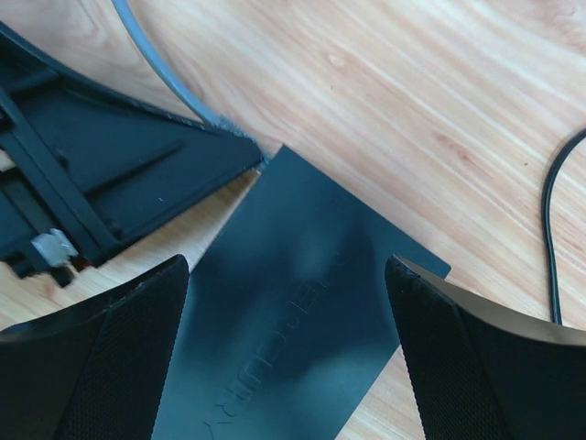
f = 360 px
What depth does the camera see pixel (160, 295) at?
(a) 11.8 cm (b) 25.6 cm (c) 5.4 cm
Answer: a
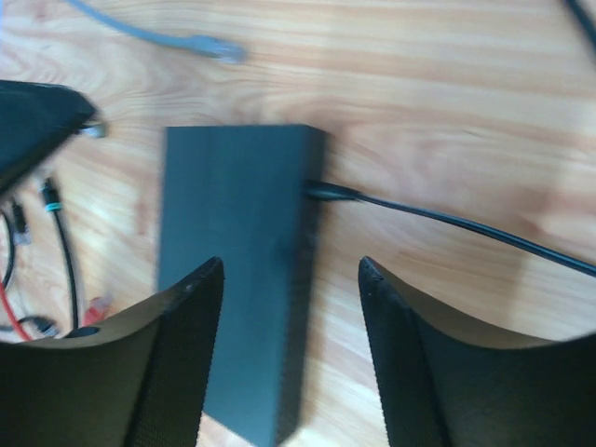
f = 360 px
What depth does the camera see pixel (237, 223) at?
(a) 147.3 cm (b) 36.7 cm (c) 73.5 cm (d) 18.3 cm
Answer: d
